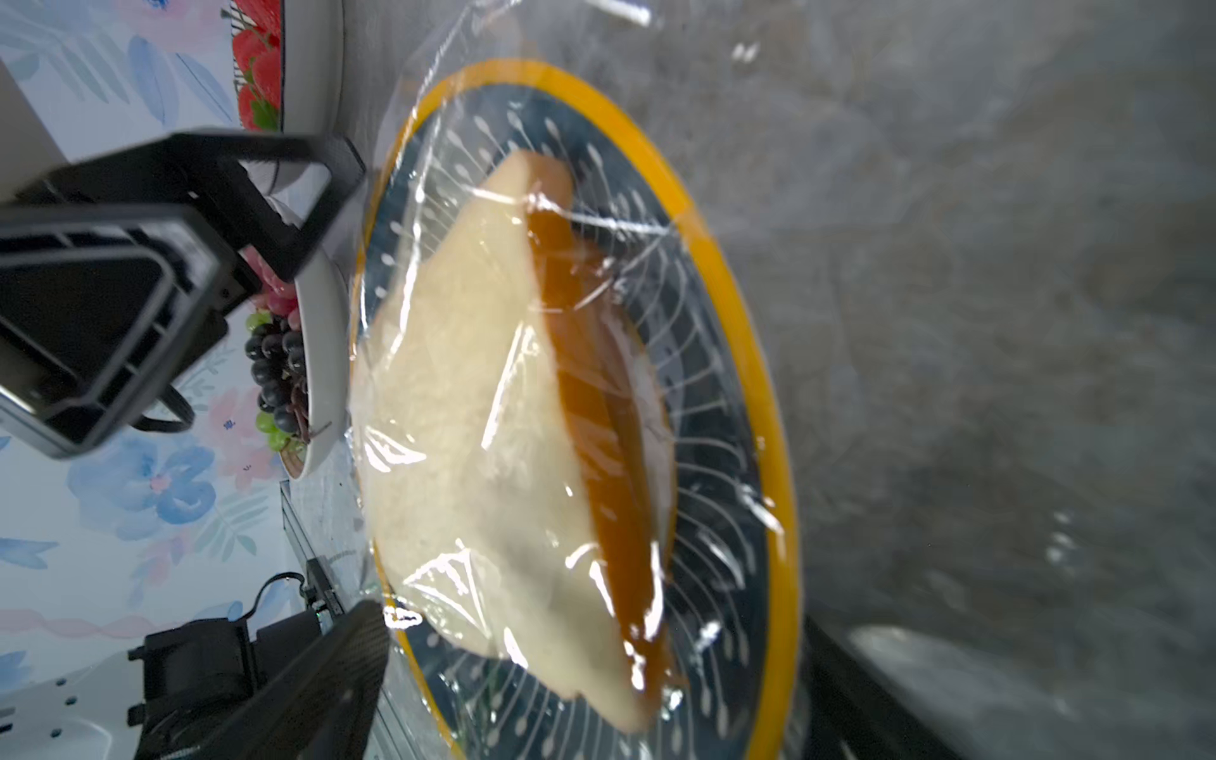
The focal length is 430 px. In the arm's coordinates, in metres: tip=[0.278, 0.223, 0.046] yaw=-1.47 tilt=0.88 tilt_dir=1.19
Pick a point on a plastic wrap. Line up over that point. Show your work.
Plastic wrap: pixel (567, 444)
Where the gripper would land: (585, 622)
Gap right in the image ≈ 0.002 m
Gap up in the image ≈ 0.039 m
Image right, in the arm's axes = (cos(yaw), sin(yaw)) = (cos(-1.47), sin(-1.47)) = (0.101, -0.995)
Image up, in the arm's axes = (-sin(yaw), cos(yaw)) = (0.995, 0.101)
Move = gap right · image right + gap up · image up = 0.002 · (0.101, -0.995) + 0.039 · (0.995, 0.101) = (0.039, 0.002) m
Target = tip + move = (0.278, 0.223) + (0.039, 0.002) = (0.317, 0.225) m
Length of the move = √(0.039² + 0.002²) = 0.039 m
Lined up before the move (within 0.02 m)? 0.039 ≥ 0.02, so no
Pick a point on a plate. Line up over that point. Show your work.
Plate: pixel (504, 106)
Where the gripper would land: (585, 622)
Gap right in the image ≈ -0.022 m
Gap up in the image ≈ 0.108 m
Image right, in the arm's axes = (cos(yaw), sin(yaw)) = (cos(-1.47), sin(-1.47)) = (0.101, -0.995)
Image up, in the arm's axes = (-sin(yaw), cos(yaw)) = (0.995, 0.101)
Move = gap right · image right + gap up · image up = -0.022 · (0.101, -0.995) + 0.108 · (0.995, 0.101) = (0.105, 0.033) m
Target = tip + move = (0.278, 0.223) + (0.105, 0.033) = (0.383, 0.256) m
Length of the move = √(0.105² + 0.033²) = 0.110 m
Lined up before the move (within 0.02 m)? 0.110 ≥ 0.02, so no
